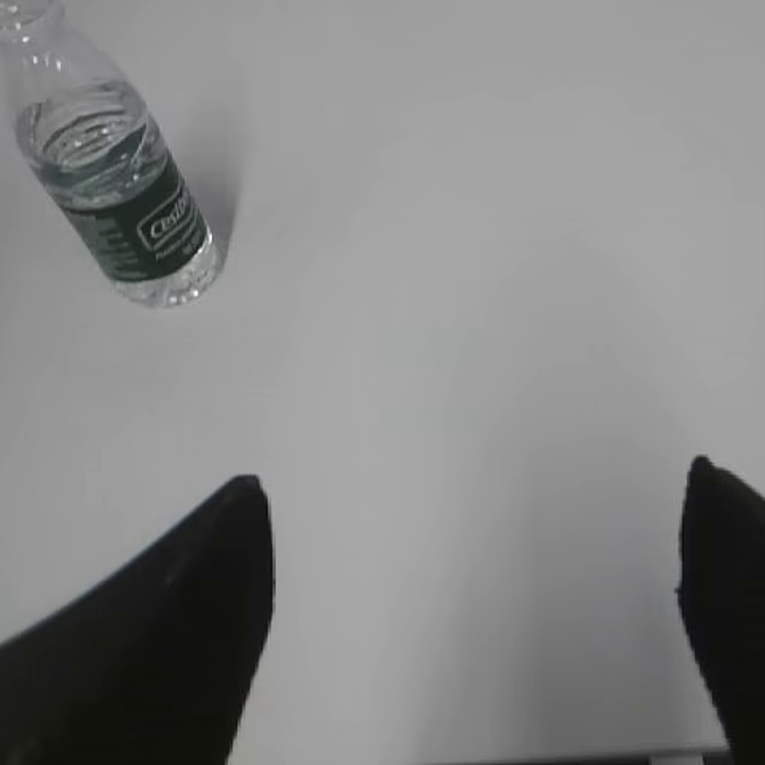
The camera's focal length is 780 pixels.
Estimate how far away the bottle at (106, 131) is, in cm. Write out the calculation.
Actual size ≈ 6.0 cm
Edges: (39, 181), (146, 103)
Size in pixels = √((146 − 39)² + (181 − 103)²) = 132 px
Distance from the camera = focal length × actual size / size in pixels = 780 × 6.0 / 132 = 35.5 cm
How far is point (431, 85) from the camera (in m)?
0.535
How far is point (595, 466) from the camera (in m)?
0.368
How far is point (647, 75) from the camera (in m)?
0.526
